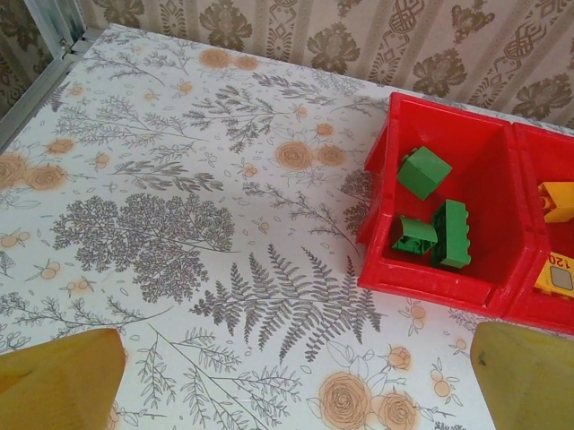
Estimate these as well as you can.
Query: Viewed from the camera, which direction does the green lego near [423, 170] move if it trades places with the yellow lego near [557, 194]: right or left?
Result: right
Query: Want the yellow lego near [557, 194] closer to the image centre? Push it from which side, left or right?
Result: right
